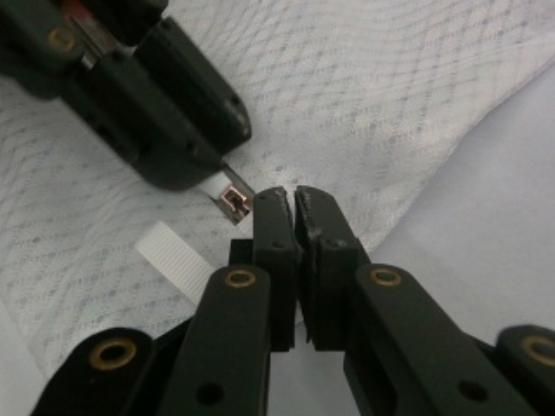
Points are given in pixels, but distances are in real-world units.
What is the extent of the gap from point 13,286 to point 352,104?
0.126 m

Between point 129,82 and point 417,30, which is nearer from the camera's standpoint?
point 129,82

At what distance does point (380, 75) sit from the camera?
0.435 feet

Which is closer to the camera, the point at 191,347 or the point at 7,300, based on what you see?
the point at 191,347

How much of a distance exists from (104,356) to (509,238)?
0.105m

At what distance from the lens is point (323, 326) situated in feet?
0.241

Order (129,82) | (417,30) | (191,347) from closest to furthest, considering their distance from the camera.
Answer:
(191,347)
(129,82)
(417,30)

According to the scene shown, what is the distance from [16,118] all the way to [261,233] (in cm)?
12.1

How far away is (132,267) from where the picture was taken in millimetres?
115

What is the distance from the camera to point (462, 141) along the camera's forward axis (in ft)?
0.393

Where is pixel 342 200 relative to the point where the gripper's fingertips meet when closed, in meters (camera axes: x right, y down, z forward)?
(0.014, -0.009, 0.003)

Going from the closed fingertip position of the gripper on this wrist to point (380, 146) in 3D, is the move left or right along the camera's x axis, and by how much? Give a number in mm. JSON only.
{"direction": "right", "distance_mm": 26}

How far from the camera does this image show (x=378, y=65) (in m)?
0.135

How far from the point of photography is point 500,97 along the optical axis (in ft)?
0.403

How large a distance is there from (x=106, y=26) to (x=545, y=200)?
137 millimetres

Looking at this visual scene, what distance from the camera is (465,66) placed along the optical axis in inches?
5.09

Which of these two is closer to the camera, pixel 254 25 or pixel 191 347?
pixel 191 347

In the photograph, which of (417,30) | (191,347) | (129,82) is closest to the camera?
(191,347)

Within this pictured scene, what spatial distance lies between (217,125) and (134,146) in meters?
0.025

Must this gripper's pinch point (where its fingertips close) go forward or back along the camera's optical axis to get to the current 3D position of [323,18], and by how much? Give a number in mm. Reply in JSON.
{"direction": "forward", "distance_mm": 34}

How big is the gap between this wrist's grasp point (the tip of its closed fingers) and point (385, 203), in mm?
27

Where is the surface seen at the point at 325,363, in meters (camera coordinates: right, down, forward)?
(0.012, 0.041, 0.099)

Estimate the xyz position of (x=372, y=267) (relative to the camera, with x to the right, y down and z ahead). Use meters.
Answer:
(0.017, 0.011, 0.069)

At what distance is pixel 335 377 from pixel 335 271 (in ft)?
0.138

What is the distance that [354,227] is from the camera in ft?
0.358

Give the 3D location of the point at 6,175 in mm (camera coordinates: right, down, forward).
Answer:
(-99, -12, 134)

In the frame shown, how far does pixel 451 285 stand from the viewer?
0.103 metres
